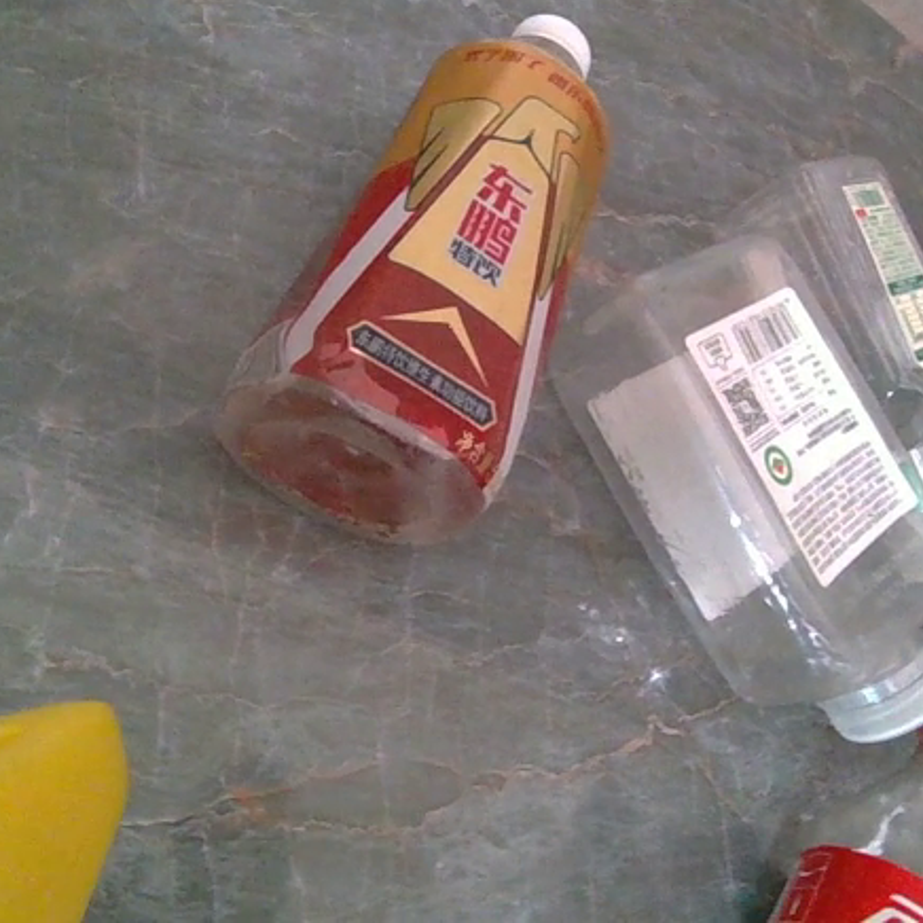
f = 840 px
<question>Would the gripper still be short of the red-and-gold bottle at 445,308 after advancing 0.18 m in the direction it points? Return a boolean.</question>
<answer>False</answer>
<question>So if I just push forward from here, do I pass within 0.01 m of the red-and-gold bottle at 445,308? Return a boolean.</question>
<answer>False</answer>
